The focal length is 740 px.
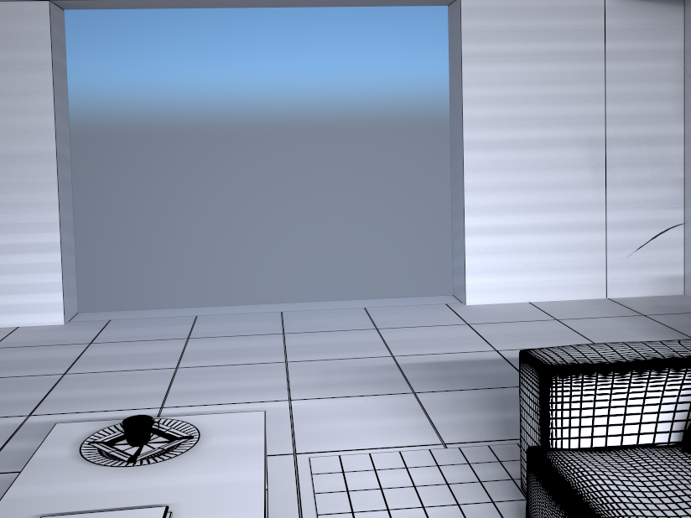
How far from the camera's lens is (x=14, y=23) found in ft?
15.8

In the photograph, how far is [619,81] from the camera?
5.32 metres

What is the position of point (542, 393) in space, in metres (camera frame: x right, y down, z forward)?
(0.59, 0.40, 2.29)

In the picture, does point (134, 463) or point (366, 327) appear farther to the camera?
point (366, 327)

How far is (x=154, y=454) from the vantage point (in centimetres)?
210

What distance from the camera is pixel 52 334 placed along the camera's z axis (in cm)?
494

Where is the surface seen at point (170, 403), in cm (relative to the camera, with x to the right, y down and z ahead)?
(-84, 69, 362)

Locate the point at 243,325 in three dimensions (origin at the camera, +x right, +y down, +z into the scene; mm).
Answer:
(-685, 442, 5036)

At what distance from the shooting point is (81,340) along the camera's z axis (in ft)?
15.6

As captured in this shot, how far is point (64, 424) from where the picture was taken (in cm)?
234

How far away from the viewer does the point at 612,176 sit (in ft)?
17.8

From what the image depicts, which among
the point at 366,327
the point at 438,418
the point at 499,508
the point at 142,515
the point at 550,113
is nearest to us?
the point at 142,515

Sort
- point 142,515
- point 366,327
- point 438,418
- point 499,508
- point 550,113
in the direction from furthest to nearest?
point 550,113 → point 366,327 → point 438,418 → point 499,508 → point 142,515

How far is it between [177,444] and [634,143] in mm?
4402

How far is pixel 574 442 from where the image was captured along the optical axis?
2312 millimetres

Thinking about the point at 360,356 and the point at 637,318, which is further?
the point at 637,318

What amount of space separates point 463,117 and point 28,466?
3.93 meters

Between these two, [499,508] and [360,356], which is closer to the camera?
[499,508]

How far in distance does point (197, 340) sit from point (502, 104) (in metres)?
2.68

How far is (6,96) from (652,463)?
4474 millimetres

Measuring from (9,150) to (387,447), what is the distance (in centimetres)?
341

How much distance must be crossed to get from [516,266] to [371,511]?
3203mm

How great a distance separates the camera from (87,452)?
208cm
